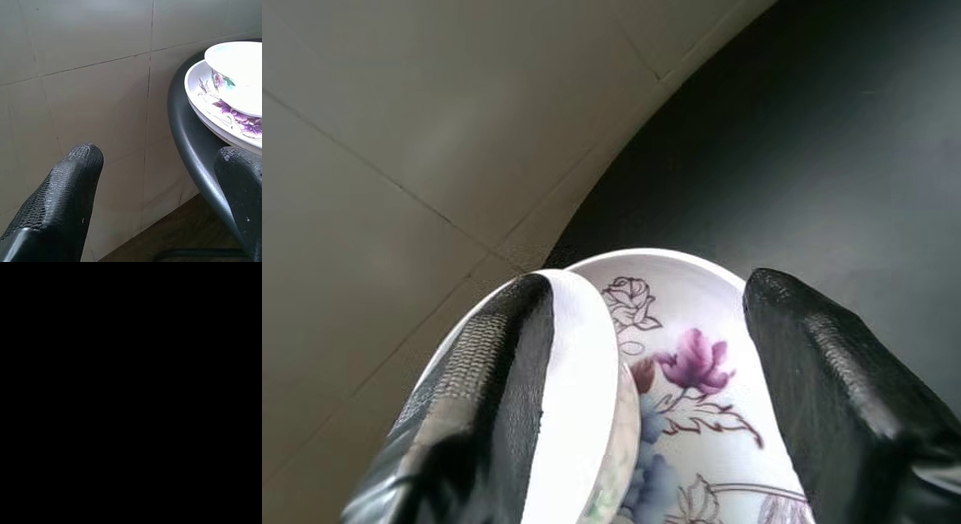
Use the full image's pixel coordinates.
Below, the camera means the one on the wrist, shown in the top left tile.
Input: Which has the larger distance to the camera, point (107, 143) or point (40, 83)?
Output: point (107, 143)
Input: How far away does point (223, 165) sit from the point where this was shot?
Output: ~9.3 centimetres
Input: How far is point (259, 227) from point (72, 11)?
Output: ~29.6 centimetres
